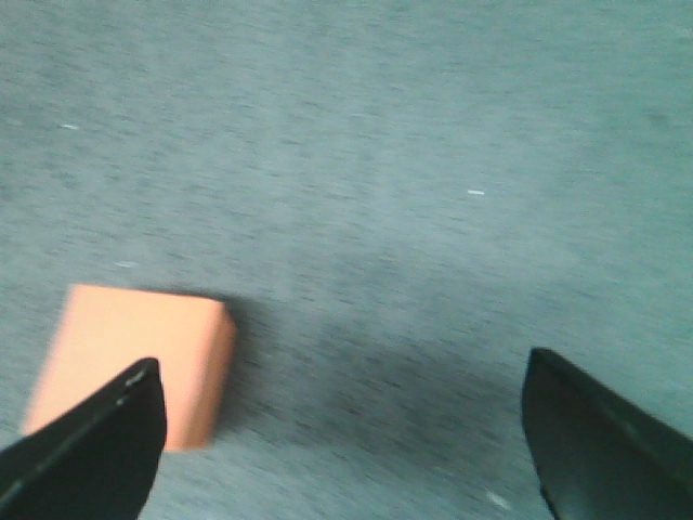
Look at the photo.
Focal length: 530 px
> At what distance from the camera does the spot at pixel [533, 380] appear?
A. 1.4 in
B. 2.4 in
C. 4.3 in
C.
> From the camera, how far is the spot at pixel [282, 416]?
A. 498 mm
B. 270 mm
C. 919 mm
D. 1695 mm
B.
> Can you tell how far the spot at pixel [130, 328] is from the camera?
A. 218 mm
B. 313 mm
A.
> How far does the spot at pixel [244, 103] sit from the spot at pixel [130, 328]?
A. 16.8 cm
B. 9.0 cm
A.
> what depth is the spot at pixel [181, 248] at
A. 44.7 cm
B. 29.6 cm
B.
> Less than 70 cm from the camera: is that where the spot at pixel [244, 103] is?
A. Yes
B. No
A.
